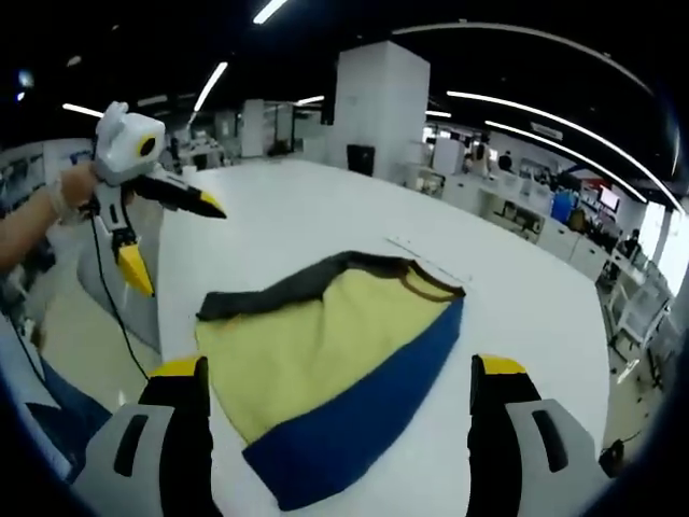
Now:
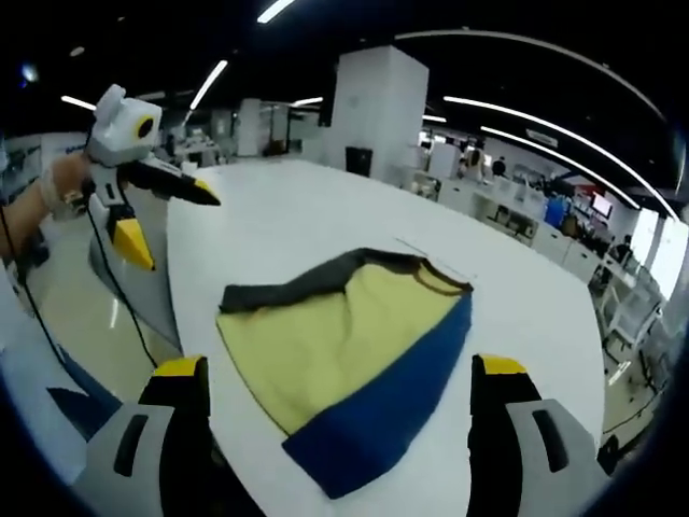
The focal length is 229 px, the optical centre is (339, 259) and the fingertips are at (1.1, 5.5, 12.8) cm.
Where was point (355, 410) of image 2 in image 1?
[323, 421]
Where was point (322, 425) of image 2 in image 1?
[283, 436]
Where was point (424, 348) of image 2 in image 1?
[405, 357]
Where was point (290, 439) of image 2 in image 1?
[250, 448]
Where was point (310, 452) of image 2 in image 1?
[269, 462]
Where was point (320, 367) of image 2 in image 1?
[288, 377]
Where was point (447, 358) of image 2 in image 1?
[430, 367]
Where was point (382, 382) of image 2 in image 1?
[354, 393]
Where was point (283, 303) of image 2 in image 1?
[258, 310]
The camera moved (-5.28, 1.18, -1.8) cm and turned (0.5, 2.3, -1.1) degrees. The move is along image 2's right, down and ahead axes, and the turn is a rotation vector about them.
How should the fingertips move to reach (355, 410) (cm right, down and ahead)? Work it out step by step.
Match in image 1: (323, 421)
Lens distortion: too large to triangulate
Estimated depth ≈ 19.7 cm
Right of the camera ≈ 1.7 cm
Down from the camera ≈ 15.6 cm
Offset = (right, down, depth) − fingertips = (1.7, 15.6, 19.7) − (1.1, 5.5, 12.8) = (0.6, 10.1, 6.9) cm
Would the fingertips close on that exact spot? no
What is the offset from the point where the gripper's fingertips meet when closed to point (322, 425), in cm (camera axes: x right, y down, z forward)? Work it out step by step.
Match in image 1: (283, 436)
Lens distortion: too large to triangulate
Estimated depth ≈ 18.1 cm
Right of the camera ≈ -1.7 cm
Down from the camera ≈ 16.4 cm
Offset = (right, down, depth) − fingertips = (-1.7, 16.4, 18.1) − (1.1, 5.5, 12.8) = (-2.8, 10.9, 5.3) cm
Would the fingertips close on that exact spot? no
